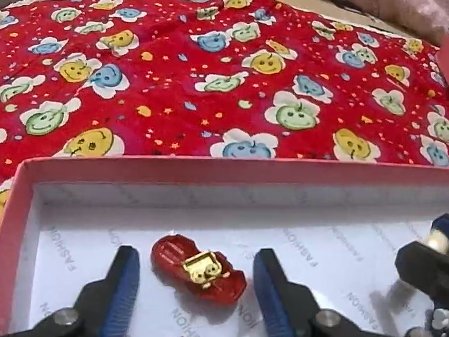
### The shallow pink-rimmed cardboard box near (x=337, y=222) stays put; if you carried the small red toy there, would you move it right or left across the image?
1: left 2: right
2

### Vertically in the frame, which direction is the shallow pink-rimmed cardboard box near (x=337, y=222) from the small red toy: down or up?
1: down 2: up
2

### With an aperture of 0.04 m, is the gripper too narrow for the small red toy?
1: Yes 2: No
2

